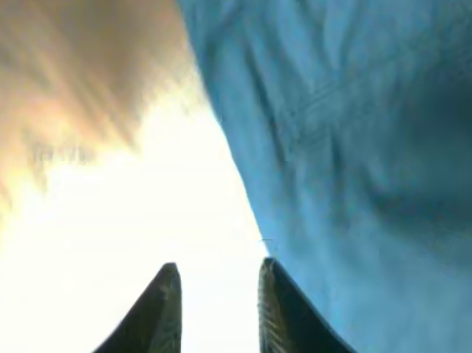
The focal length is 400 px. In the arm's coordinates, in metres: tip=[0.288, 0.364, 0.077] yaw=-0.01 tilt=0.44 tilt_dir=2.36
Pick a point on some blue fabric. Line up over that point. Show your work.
Blue fabric: pixel (403, 42)
Where the gripper would land: (280, 202)
Offset right in the picture ≈ 0.044 m
Offset up in the picture ≈ 0.065 m
Picture right, in the arm's axes = (cos(yaw), sin(yaw)) = (cos(-0.01), sin(-0.01)) = (1.000, -0.010)
Picture up, in the arm's axes = (-sin(yaw), cos(yaw)) = (0.010, 1.000)
Move = offset right · picture right + offset up · picture up = 0.044 · (1.000, -0.010) + 0.065 · (0.010, 1.000) = (0.045, 0.065) m
New position = tip + move = (0.288, 0.364) + (0.045, 0.065) = (0.333, 0.429) m
Distance to move = √(0.045² + 0.065²) = 0.079 m
Already lined up (within 0.02 m)? 0.079 ≥ 0.02, so no
